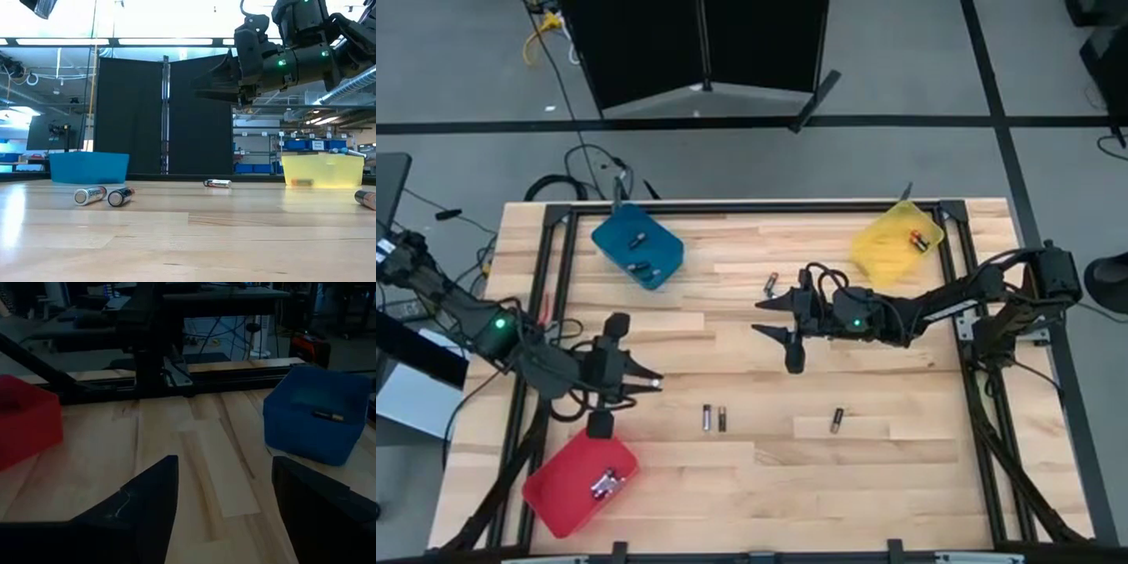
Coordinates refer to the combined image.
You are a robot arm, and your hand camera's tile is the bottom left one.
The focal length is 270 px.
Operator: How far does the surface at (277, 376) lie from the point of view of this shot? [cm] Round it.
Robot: 57 cm.
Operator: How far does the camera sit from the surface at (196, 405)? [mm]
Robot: 506 mm.
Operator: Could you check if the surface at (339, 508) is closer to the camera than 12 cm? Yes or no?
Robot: Yes.
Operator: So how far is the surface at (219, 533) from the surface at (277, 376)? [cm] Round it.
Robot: 40 cm.
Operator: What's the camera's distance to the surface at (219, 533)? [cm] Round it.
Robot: 27 cm.
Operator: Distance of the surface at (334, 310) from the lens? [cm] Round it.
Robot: 380 cm.
